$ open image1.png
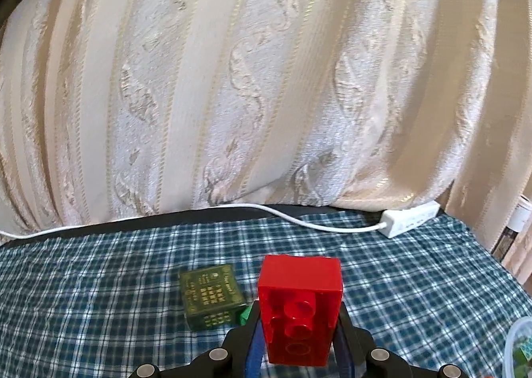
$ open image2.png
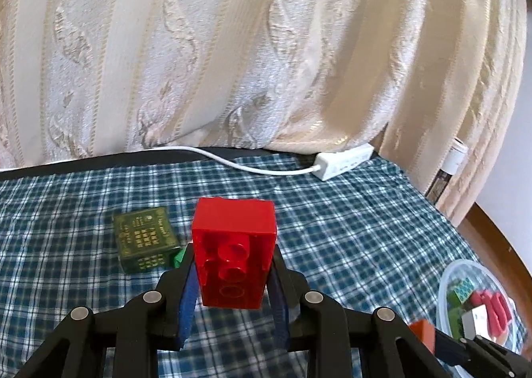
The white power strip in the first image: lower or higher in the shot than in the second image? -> lower
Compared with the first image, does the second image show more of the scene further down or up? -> down
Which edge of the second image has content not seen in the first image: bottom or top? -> bottom
